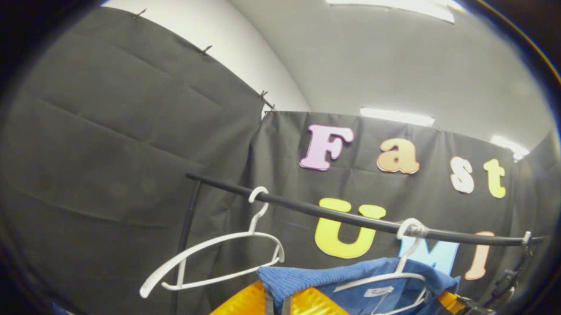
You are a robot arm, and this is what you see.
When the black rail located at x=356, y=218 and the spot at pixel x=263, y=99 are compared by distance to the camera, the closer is the black rail located at x=356, y=218.
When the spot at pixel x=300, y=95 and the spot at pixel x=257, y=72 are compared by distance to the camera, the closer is the spot at pixel x=257, y=72.
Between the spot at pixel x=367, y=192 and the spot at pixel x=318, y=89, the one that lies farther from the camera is the spot at pixel x=318, y=89.
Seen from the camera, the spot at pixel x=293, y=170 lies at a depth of 1.0 m.
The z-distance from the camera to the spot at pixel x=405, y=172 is 0.8 m.
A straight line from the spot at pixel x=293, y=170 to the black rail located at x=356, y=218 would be 0.8 m long.
